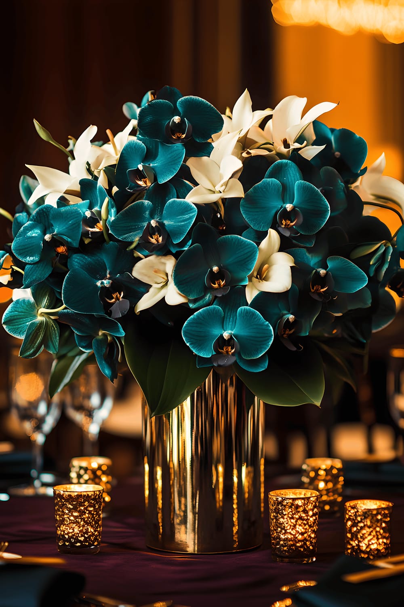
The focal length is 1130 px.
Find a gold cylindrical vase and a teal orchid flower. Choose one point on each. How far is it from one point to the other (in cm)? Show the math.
Gold cylindrical vase: at (206, 471), depth ≈ 125.6 cm
Teal orchid flower: at (229, 334), depth ≈ 116.8 cm
Gap across the image ≈ 15.5 cm
Depth gap = 125.6 - 116.8 = 8.8 cm
Total distance = √(gap across the image² + depth gap²) = √(15.5² + 8.8²) = 17.8 cm
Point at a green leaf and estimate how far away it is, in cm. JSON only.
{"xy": [162, 367], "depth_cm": 122.1}
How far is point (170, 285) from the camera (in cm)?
119.2
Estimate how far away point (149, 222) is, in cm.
117.7
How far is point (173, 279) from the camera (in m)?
1.172
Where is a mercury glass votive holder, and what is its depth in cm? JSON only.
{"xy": [293, 524], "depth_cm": 119.4}
